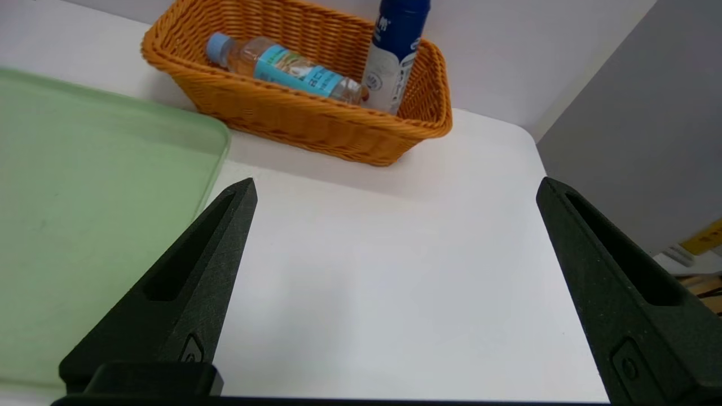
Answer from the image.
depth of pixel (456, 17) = 45 centimetres
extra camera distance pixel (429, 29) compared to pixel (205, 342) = 38 centimetres
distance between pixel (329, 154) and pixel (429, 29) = 21 centimetres
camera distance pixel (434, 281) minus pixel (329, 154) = -6 centimetres
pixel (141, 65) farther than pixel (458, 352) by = 12 centimetres
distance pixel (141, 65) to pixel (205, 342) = 45 centimetres
